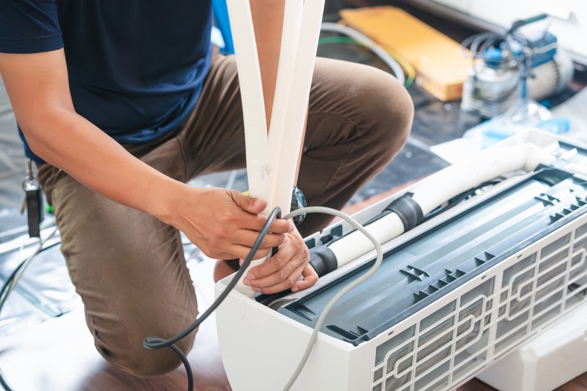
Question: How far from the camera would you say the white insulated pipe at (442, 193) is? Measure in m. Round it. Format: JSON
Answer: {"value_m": 1.49}

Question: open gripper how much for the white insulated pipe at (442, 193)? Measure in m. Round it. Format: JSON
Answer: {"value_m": 0.05}

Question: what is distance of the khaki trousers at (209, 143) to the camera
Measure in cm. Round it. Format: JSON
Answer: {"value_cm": 166}

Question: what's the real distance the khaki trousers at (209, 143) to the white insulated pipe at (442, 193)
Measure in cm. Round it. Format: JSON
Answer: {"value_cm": 44}

